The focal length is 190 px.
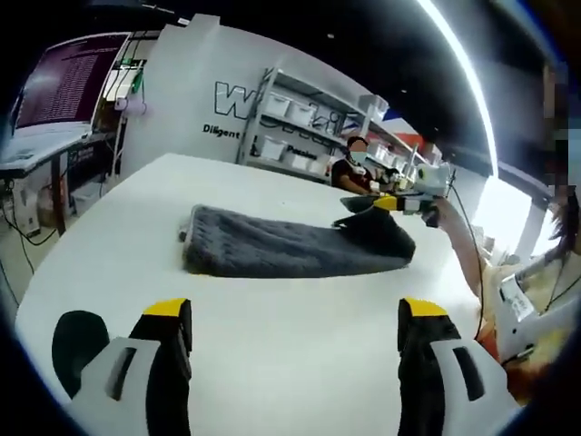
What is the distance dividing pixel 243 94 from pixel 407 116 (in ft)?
11.787

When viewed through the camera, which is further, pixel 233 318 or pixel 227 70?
pixel 227 70

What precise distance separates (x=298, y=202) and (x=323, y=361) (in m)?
0.551

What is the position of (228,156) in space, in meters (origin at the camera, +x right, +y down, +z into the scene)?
(-0.929, -0.861, 2.520)

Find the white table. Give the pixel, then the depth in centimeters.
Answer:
(272, 355), 14.2 centimeters

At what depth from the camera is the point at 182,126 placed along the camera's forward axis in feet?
6.694

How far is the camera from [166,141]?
2000 mm

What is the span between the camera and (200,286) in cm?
19.1

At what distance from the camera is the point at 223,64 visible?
1874mm

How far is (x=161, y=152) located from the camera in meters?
2.019

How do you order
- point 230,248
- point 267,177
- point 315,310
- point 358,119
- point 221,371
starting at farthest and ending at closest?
point 358,119 → point 267,177 → point 230,248 → point 315,310 → point 221,371

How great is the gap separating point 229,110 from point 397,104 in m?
3.294

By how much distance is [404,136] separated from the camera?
3.920 metres

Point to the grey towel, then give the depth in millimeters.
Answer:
(290, 250), 300 millimeters

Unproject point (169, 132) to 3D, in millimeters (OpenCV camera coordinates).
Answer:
(-1643, -1125, 1965)

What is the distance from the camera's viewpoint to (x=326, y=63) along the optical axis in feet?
7.963

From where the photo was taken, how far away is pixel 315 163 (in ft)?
8.364

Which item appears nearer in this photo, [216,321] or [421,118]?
[216,321]

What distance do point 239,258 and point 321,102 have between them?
3063 mm
